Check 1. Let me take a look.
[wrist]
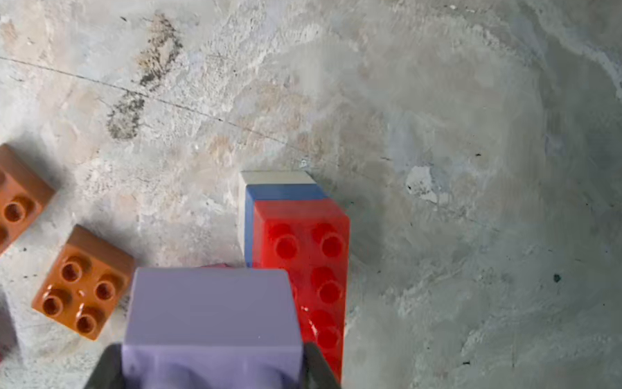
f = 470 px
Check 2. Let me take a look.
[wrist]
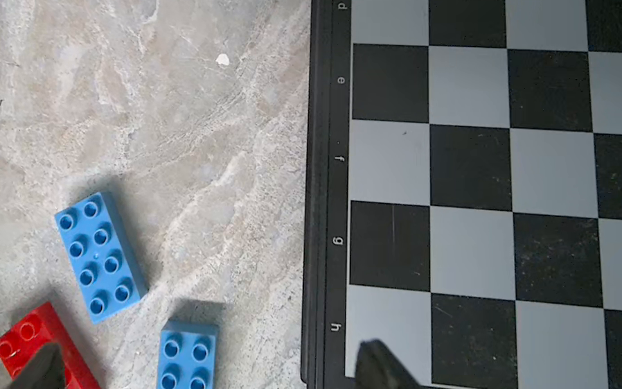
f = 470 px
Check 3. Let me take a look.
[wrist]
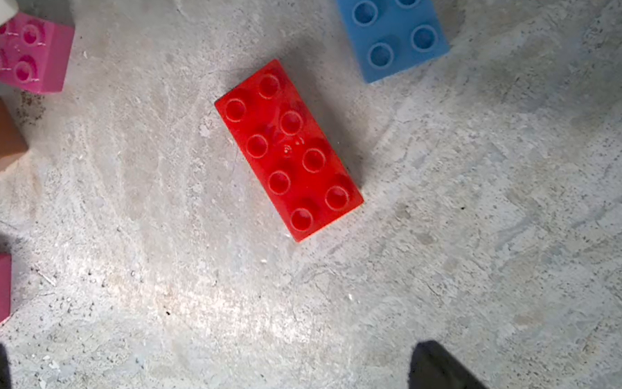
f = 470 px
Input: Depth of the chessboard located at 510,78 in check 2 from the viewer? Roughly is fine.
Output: 27cm
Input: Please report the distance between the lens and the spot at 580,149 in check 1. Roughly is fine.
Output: 27cm
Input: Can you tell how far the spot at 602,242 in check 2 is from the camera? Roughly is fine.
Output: 27cm
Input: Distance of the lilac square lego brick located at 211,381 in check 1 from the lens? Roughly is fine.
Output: 9cm
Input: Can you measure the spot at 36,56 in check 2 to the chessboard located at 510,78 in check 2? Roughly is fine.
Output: 28cm
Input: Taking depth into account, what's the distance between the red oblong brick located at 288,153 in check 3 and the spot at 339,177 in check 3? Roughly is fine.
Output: 2cm
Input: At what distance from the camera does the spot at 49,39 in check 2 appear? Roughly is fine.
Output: 27cm
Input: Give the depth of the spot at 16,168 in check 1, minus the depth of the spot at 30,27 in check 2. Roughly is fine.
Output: -9cm
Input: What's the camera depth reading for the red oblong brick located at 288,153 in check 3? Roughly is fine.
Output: 19cm
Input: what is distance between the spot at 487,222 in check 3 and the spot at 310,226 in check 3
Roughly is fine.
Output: 7cm
